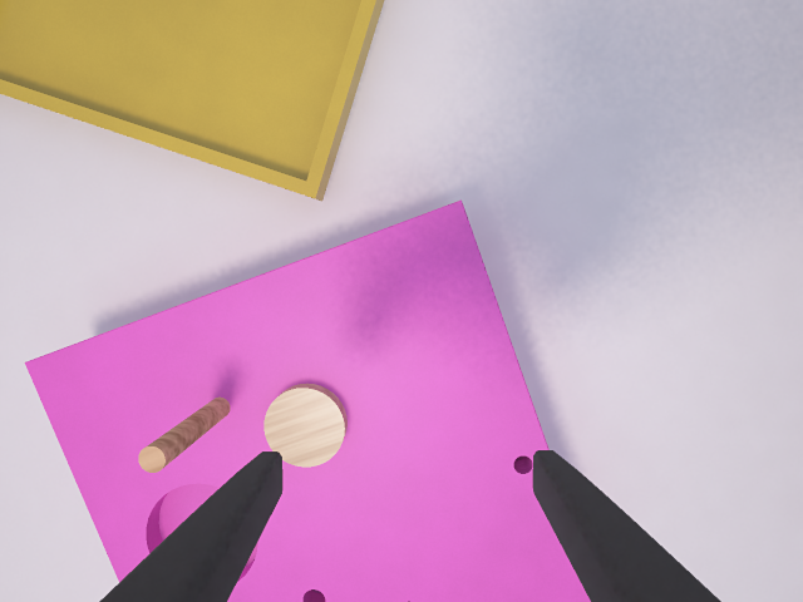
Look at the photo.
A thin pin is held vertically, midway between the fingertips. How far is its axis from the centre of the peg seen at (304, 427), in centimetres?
4.7
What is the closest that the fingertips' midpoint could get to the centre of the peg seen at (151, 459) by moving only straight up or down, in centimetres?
8.3
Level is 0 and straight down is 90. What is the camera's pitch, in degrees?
83
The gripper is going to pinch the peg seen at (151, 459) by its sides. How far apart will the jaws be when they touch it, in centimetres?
0.9
